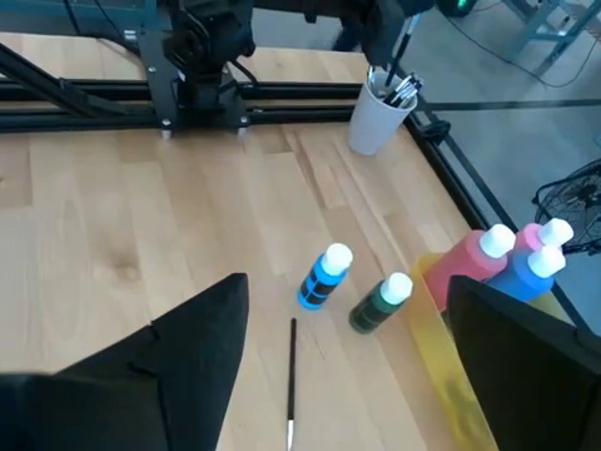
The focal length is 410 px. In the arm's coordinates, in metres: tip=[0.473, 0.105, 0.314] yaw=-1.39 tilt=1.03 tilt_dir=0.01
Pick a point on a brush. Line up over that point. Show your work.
Brush: at (291, 401)
Going straight down, the gripper lands: below the picture
Error right in the picture ≈ 0.059 m
Error up in the picture ≈ 0.050 m
Picture right, in the arm's axes = (cos(yaw), sin(yaw)) = (cos(-1.39), sin(-1.39)) = (0.180, -0.984)
Picture up, in the arm's axes = (-sin(yaw), cos(yaw)) = (0.984, 0.180)
Move = error right × picture right + error up × picture up = 0.059 × (0.180, -0.984) + 0.050 × (0.984, 0.180) = (0.060, -0.049) m
Target = tip + move = (0.473, 0.105) + (0.060, -0.049) = (0.533, 0.056) m
Length of the move = √(0.060² + (-0.049)²) = 0.077 m
Lined up before the move (within 0.02 m)? 0.077 ≥ 0.02, so no
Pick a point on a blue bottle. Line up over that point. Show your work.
Blue bottle: at (323, 276)
Going straight down, the gripper lands: below the picture
Error right in the picture ≈ 0.072 m
Error up in the picture ≈ 0.156 m
Picture right, in the arm's axes = (cos(yaw), sin(yaw)) = (cos(-1.39), sin(-1.39)) = (0.180, -0.984)
Picture up, in the arm's axes = (-sin(yaw), cos(yaw)) = (0.984, 0.180)
Move = error right × picture right + error up × picture up = 0.072 × (0.180, -0.984) + 0.156 × (0.984, 0.180) = (0.166, -0.043) m
Target = tip + move = (0.473, 0.105) + (0.166, -0.043) = (0.639, 0.062) m
Length of the move = √(0.166² + (-0.043)²) = 0.171 m
Lined up before the move (within 0.02 m)? 0.171 ≥ 0.02, so no
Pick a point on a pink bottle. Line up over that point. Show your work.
Pink bottle: at (475, 262)
Going straight down, the gripper lands: below the picture
Error right in the picture ≈ 0.214 m
Error up in the picture ≈ 0.164 m
Picture right, in the arm's axes = (cos(yaw), sin(yaw)) = (cos(-1.39), sin(-1.39)) = (0.180, -0.984)
Picture up, in the arm's axes = (-sin(yaw), cos(yaw)) = (0.984, 0.180)
Move = error right × picture right + error up × picture up = 0.214 × (0.180, -0.984) + 0.164 × (0.984, 0.180) = (0.200, -0.181) m
Target = tip + move = (0.473, 0.105) + (0.200, -0.181) = (0.673, -0.076) m
Length of the move = √(0.200² + (-0.181)²) = 0.270 m
Lined up before the move (within 0.02 m)? 0.270 ≥ 0.02, so no
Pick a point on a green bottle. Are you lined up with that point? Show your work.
Green bottle: at (380, 302)
Going straight down, the gripper lands: below the picture
Error right in the picture ≈ 0.134 m
Error up in the picture ≈ 0.137 m
Picture right, in the arm's axes = (cos(yaw), sin(yaw)) = (cos(-1.39), sin(-1.39)) = (0.180, -0.984)
Picture up, in the arm's axes = (-sin(yaw), cos(yaw)) = (0.984, 0.180)
Move = error right × picture right + error up × picture up = 0.134 × (0.180, -0.984) + 0.137 × (0.984, 0.180) = (0.159, -0.107) m
Target = tip + move = (0.473, 0.105) + (0.159, -0.107) = (0.632, -0.002) m
Length of the move = √(0.159² + (-0.107)²) = 0.192 m
Lined up (within 0.02 m)? 0.192 ≥ 0.02, so no
